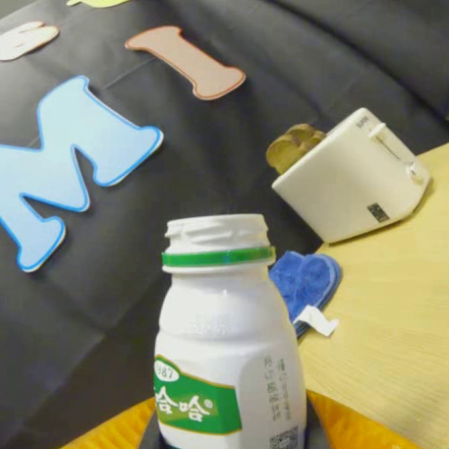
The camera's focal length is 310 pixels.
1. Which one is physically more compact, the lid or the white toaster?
The lid
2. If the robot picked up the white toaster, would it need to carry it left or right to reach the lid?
Left
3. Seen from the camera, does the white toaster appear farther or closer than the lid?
Farther
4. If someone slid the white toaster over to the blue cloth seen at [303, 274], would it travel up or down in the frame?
Down
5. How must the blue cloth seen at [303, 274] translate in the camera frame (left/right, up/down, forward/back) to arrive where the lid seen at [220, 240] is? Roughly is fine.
Left: 12 centimetres, then up: 3 centimetres, then back: 37 centimetres
